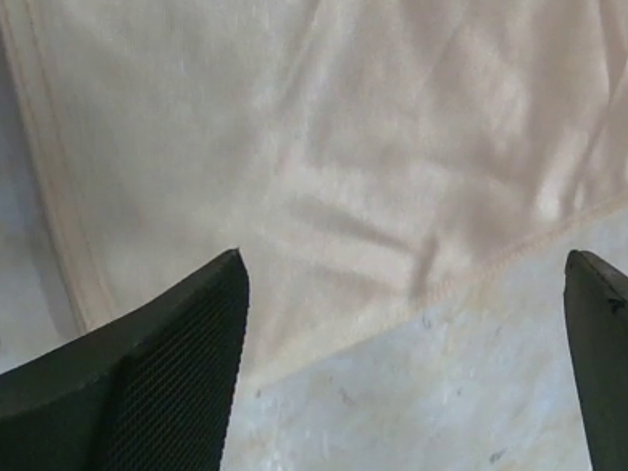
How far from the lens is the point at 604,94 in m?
0.27

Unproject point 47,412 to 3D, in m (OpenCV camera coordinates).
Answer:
(-0.026, 0.017, 0.074)

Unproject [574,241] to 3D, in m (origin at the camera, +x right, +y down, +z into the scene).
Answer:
(0.114, 0.003, 0.292)

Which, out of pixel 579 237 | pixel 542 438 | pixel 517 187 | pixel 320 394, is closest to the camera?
pixel 320 394

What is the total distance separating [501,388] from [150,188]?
0.19 metres

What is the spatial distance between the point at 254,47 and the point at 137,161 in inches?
1.54

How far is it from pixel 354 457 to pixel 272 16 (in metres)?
0.16

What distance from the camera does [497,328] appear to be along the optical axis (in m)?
0.28

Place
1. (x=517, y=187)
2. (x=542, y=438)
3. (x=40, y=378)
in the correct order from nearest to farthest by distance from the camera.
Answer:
(x=40, y=378), (x=517, y=187), (x=542, y=438)

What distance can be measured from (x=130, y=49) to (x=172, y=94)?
0.01 meters

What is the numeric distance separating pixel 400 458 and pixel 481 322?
0.06 m

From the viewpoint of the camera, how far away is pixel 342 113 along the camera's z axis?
19.4 centimetres

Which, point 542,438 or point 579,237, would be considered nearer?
point 579,237

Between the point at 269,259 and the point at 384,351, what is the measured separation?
0.219 feet

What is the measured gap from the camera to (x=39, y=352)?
0.17 m

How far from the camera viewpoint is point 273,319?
0.679 feet

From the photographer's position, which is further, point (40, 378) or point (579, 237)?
point (579, 237)

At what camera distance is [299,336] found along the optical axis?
21.6cm

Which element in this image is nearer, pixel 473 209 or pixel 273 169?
pixel 273 169

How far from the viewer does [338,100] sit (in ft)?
0.63

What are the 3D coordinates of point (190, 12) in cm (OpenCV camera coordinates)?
(-2.8, -5.1, 15.8)

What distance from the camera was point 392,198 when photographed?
217mm

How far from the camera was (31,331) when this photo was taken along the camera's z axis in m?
0.17
